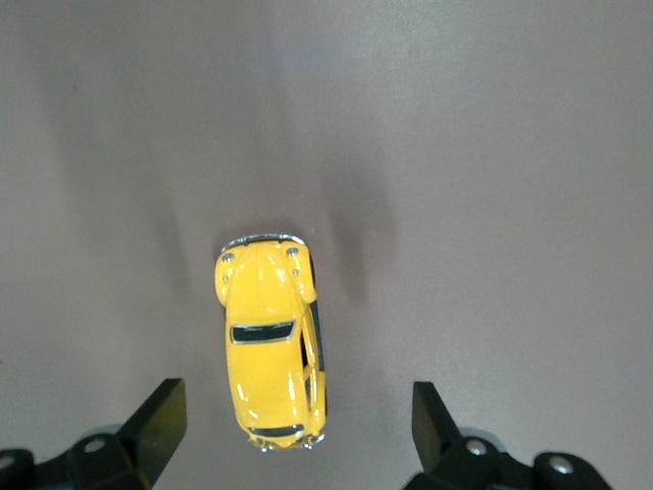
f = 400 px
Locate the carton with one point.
I don't see the carton anywhere in the frame.
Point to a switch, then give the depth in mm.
There isn't a switch in this view.
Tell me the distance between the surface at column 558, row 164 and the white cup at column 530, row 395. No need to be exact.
This photo doesn't show any white cup.
